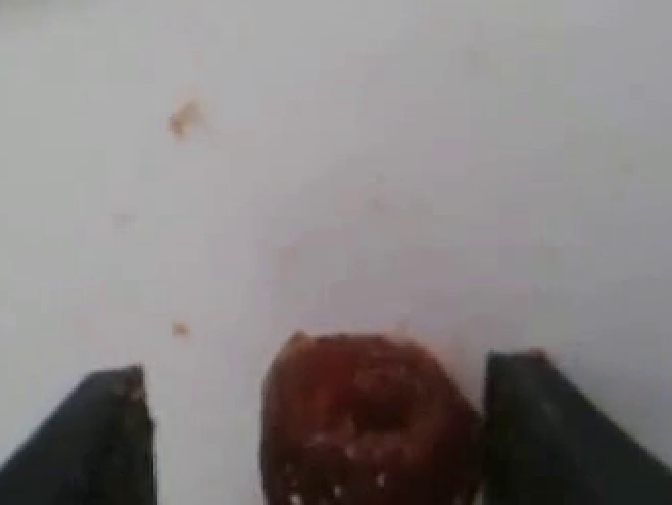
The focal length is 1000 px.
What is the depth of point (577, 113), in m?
0.110
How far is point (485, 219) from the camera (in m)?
0.119
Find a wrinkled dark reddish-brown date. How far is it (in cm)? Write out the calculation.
Location: (370, 461)
Edge pixels: (260, 462), (481, 462)
Span in the image = 481 − 260 = 221 px
True span ≈ 2.6 cm
Distance from the camera = focal length × true span / span in the image = 1000 × 2.6 / 221 = 11.8 cm
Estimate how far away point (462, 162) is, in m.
0.118
